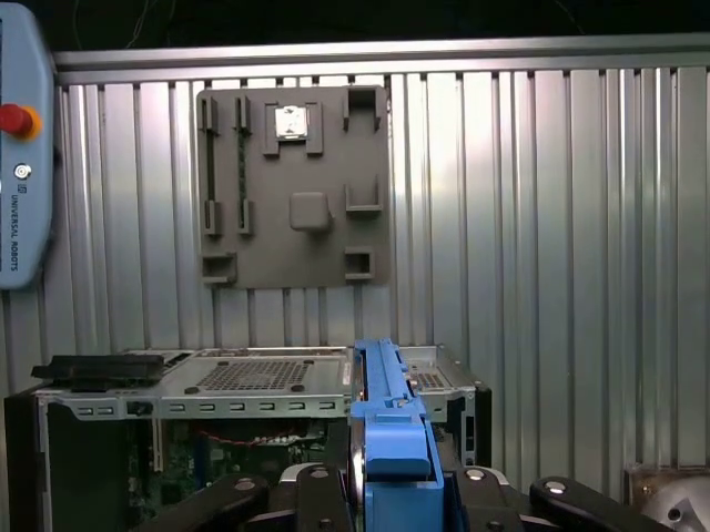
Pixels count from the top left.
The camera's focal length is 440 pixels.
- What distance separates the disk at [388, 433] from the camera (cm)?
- 12.3 centimetres
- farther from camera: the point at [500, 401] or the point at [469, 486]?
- the point at [500, 401]
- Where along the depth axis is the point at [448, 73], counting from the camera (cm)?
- 48.4 centimetres
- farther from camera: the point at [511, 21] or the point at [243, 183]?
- the point at [511, 21]
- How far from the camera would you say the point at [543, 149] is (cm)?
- 48.6 centimetres
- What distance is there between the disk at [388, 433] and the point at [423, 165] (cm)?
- 40.4 centimetres
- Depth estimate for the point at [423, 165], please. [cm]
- 48.7 centimetres
